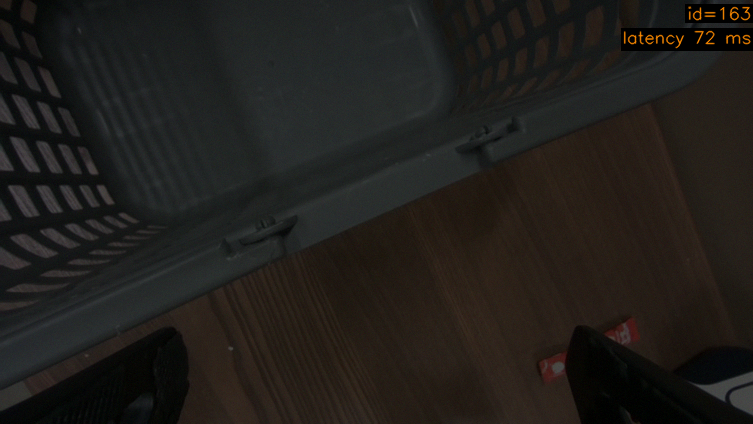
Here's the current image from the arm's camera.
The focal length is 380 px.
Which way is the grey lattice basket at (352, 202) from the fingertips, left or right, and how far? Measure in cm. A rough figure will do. Left 1 cm.
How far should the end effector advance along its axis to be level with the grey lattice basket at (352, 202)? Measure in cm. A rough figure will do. 7 cm.
